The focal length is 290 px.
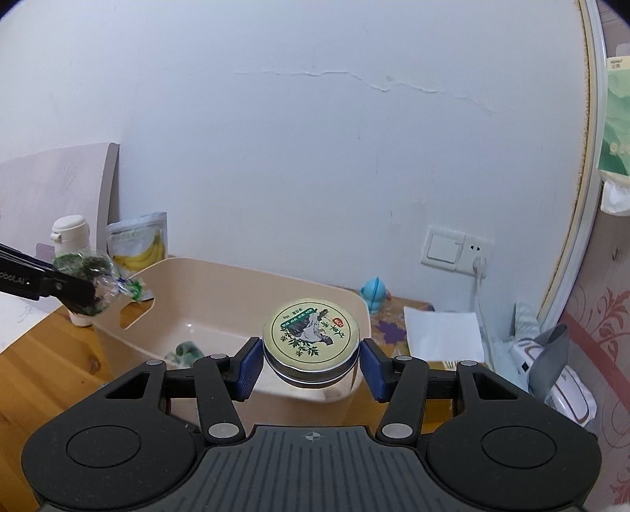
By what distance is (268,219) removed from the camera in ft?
2.07

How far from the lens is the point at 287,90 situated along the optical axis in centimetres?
51.5

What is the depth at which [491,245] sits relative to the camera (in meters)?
0.58

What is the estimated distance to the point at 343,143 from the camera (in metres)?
0.55

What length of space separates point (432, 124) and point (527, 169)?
251 millimetres

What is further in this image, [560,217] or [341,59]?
[560,217]

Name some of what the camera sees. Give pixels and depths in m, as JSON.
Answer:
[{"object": "round tin", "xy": [311, 339], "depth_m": 0.137}]

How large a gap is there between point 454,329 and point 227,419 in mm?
389

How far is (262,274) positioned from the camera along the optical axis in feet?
1.31

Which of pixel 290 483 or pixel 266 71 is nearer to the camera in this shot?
pixel 290 483

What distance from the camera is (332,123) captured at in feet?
1.75

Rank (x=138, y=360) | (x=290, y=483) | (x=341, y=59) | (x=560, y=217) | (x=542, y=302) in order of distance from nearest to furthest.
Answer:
(x=290, y=483) < (x=138, y=360) < (x=341, y=59) < (x=560, y=217) < (x=542, y=302)

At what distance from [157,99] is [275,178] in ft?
1.22

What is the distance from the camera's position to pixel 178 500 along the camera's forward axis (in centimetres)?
3.5

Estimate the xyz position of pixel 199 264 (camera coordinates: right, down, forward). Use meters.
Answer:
(-0.165, -0.019, 0.409)

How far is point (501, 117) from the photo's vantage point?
18.41 inches

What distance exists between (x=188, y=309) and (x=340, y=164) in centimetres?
40.0

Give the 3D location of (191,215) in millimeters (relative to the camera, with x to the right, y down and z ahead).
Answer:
(-287, -148, 649)
